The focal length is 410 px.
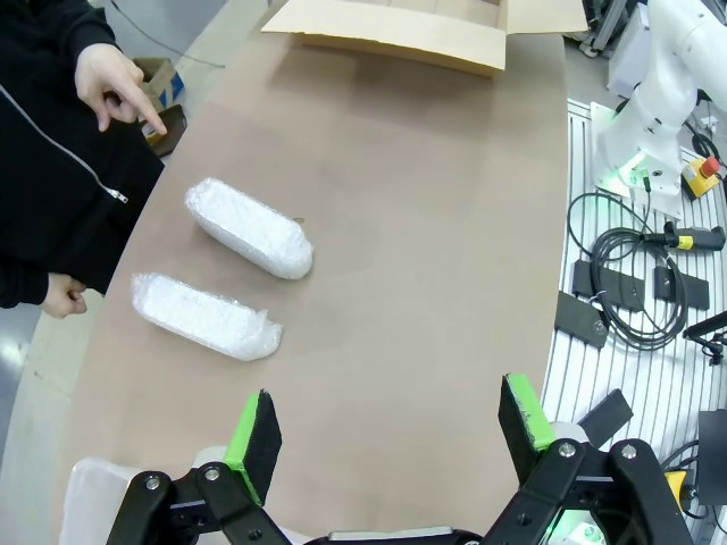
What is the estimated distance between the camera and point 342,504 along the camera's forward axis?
425 millimetres

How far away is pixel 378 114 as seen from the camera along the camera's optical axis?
0.593 meters

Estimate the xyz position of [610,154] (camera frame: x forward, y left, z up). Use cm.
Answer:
(70.0, -50.0, 24.7)

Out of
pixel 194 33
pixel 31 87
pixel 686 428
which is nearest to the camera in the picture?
pixel 31 87

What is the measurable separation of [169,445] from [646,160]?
3.033ft

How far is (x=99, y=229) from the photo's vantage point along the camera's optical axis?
60.3 centimetres

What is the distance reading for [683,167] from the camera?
64.6cm

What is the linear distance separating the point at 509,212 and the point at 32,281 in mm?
763

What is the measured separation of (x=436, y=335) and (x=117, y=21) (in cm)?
202.8

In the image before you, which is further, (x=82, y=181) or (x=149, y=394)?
(x=82, y=181)

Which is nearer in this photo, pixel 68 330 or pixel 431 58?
pixel 431 58

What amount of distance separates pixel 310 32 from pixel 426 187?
270 millimetres

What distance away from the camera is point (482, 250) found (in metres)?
0.520

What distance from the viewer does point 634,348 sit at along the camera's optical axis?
2.009 feet

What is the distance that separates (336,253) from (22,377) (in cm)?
166.4

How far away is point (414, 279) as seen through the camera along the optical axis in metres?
0.509

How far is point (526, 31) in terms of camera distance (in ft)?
1.664

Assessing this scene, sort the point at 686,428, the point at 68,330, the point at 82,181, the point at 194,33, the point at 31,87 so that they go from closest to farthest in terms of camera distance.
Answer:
the point at 31,87 < the point at 82,181 < the point at 686,428 < the point at 68,330 < the point at 194,33

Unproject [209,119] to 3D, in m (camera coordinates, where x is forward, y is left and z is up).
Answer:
(0.600, 0.248, 0.255)

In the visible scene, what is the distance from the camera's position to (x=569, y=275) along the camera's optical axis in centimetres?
65.4

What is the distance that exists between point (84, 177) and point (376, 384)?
0.528 meters

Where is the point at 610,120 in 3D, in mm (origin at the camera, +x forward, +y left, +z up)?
(740, -541, 342)
